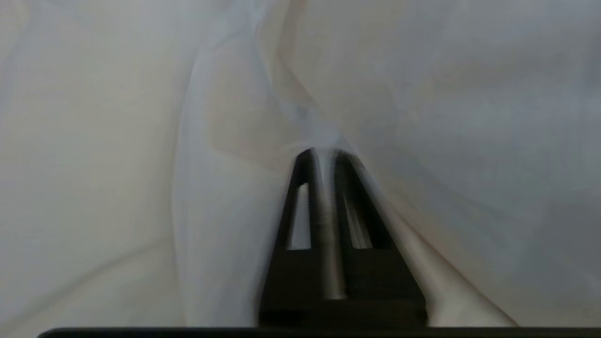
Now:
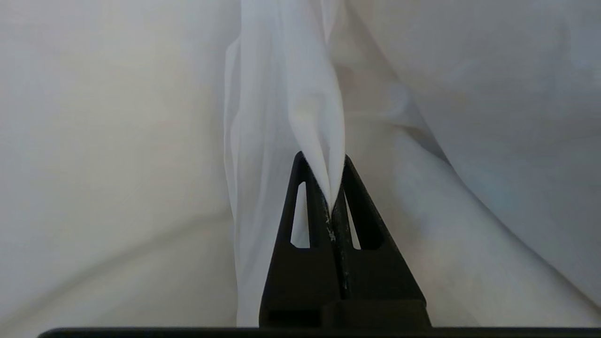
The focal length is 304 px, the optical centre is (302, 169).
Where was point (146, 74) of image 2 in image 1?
[144, 111]
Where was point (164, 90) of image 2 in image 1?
[157, 124]
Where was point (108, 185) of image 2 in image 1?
[111, 199]
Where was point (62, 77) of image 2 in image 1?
[78, 116]
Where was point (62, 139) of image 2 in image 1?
[76, 164]
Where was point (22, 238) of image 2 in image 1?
[44, 241]
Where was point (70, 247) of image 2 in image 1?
[80, 248]
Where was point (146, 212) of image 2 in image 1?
[140, 221]
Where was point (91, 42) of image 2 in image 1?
[101, 88]
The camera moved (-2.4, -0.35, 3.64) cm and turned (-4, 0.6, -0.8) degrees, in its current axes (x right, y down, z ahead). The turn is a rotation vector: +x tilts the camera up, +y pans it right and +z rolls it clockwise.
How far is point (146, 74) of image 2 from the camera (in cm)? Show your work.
Match in image 1: (144, 111)
Lens distortion: small
Without the rotation = (144, 111) rotated by (4, -0.6, 0.8) degrees = (138, 86)
Disparity in y = 86 - 74 = 12 px
Pixels from centre = 86 - 169 = -83 px
Depth = (focal length * move down - pixels from centre * move ahead) / disparity = (304 * (-0.35) - (-83) * 3.64) / 12 = (-106.4 - (-302.12)) / 12 = 195.72 / 12 = 16.3 cm
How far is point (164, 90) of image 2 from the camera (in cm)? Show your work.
Match in image 1: (157, 124)
Lens distortion: small
Without the rotation = (157, 124) rotated by (4, -0.6, 0.8) degrees = (152, 100)
Disparity in x = 152 - 164 = -12 px
Pixels from centre = 152 - 302 = -150 px
Depth = (focal length * move right - pixels from centre * move ahead) / disparity = (304 * (-2.4) - (-150) * 3.64) / (-12) = (-729.6 - (-546)) / (-12) = -183.6 / (-12) = 15.3 cm
